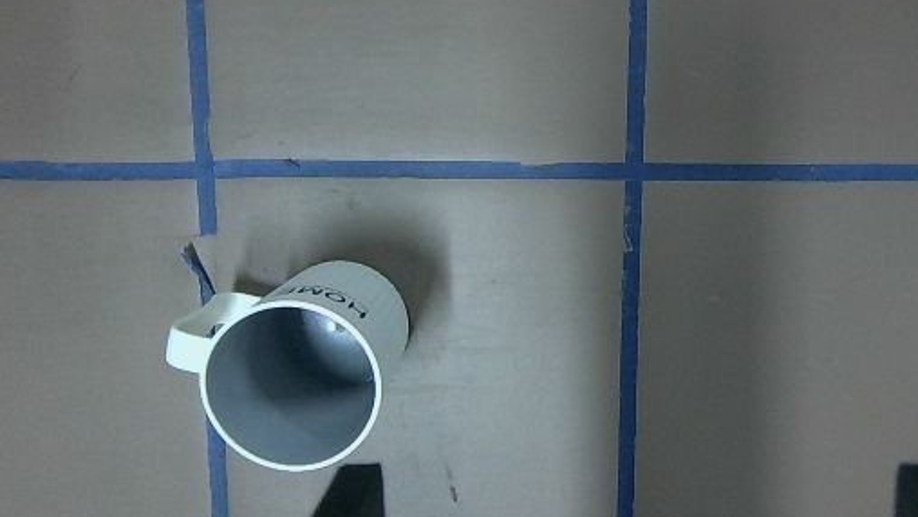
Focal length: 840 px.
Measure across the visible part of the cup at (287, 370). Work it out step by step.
True span ≈ 11.2 cm
Endpoints: (212, 424), (396, 293)
Apparent span = √((396 − 212)² + (424 − 293)²) = 226 px
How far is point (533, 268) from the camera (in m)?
0.48
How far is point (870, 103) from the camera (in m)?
0.47
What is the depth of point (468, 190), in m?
0.47
